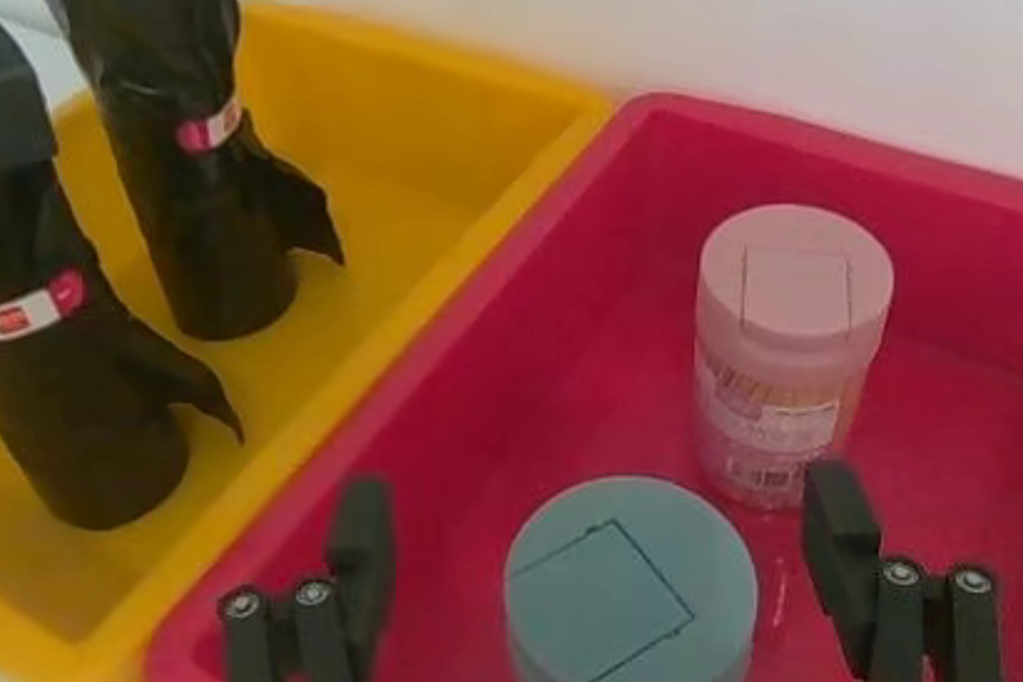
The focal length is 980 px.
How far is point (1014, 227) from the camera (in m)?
0.294
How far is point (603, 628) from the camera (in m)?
0.182
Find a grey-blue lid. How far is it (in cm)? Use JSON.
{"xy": [630, 581], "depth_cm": 18.9}
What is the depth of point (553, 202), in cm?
29.9
